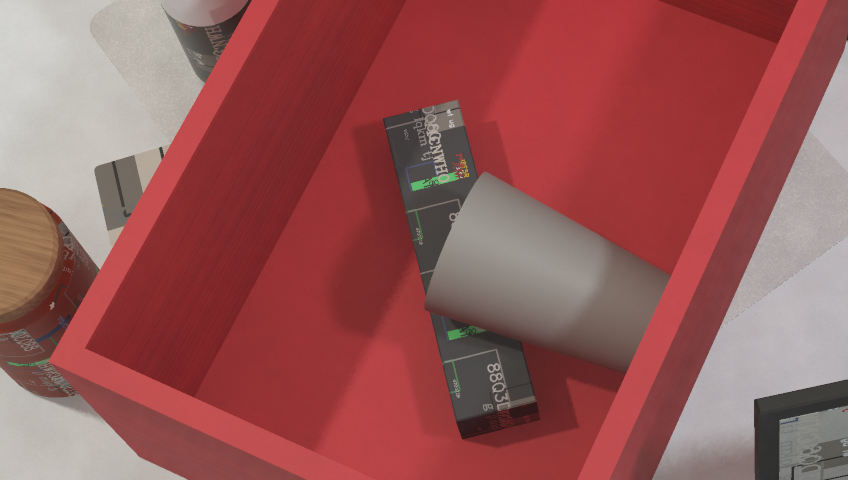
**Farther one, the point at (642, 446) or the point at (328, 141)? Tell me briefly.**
The point at (328, 141).

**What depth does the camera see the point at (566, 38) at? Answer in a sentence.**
That's 109.4 cm.

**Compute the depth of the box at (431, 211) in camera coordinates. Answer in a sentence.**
I'd say 102.5 cm.

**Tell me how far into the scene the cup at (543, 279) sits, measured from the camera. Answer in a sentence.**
It's roughly 93.4 cm from the lens.

